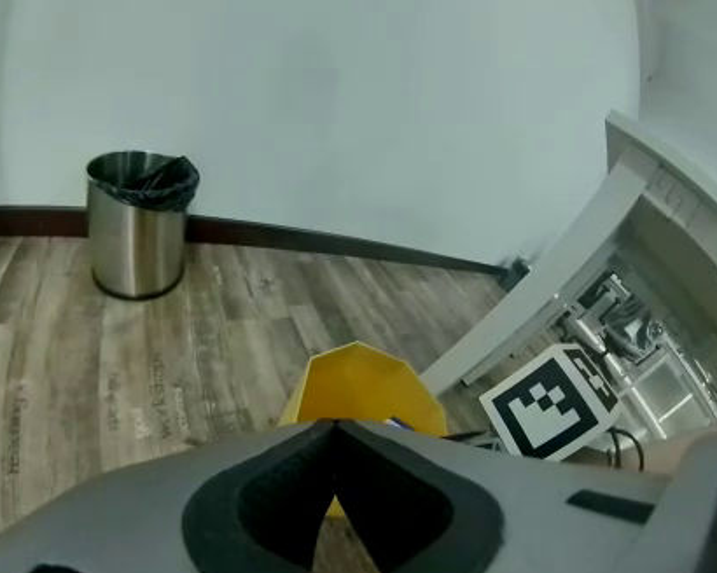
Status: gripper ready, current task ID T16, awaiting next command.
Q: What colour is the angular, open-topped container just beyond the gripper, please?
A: Yellow.
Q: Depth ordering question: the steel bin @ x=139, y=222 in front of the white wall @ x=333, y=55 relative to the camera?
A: yes
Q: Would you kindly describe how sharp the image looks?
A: The image looks somewhat soft and slightly blurry.
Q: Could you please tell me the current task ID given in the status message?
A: T16.
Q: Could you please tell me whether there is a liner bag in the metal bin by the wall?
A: Yes, the metal bin has a liner bag in it.
